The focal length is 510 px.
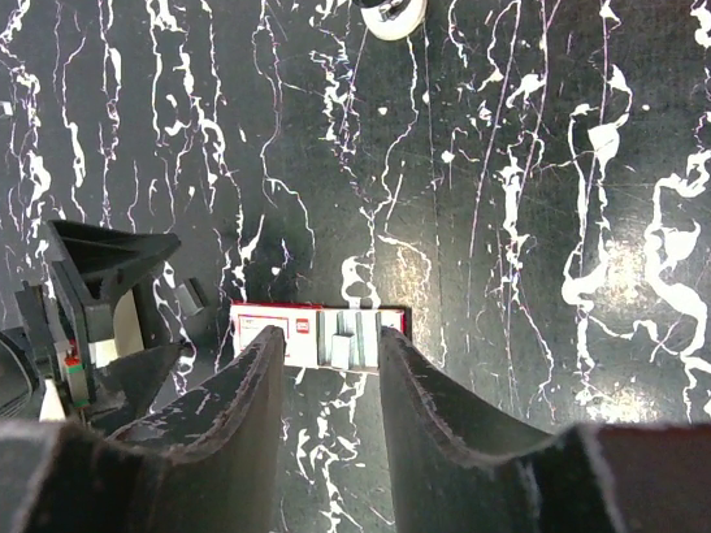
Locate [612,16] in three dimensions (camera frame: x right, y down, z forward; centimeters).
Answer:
(12.6, -12.3, 25.4)

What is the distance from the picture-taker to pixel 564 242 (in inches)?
10.75

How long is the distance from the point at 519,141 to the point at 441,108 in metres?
0.048

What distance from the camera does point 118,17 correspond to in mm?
384

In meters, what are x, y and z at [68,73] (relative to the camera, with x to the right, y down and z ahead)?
(-0.237, -0.159, 0.412)

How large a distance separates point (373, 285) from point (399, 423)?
0.217m

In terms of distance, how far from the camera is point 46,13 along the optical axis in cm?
41.6

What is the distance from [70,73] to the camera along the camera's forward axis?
0.410 meters

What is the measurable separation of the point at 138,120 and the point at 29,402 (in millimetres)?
225

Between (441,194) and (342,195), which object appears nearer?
(441,194)

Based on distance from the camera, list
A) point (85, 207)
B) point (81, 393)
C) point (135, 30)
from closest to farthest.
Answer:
point (81, 393) < point (135, 30) < point (85, 207)

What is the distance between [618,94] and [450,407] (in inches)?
9.09

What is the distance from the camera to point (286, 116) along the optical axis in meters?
0.333

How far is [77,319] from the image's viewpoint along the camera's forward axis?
22.6 centimetres

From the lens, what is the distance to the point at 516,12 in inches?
10.69

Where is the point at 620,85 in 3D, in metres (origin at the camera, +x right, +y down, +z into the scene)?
(0.131, -0.090, 0.255)

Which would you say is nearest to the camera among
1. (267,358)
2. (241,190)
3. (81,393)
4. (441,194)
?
(267,358)

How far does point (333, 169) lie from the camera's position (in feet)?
1.060

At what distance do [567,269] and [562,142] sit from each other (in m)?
0.067

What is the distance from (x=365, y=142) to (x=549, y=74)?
0.107m

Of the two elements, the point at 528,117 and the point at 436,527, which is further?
the point at 528,117

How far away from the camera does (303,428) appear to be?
0.352 metres

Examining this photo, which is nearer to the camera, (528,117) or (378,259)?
(528,117)
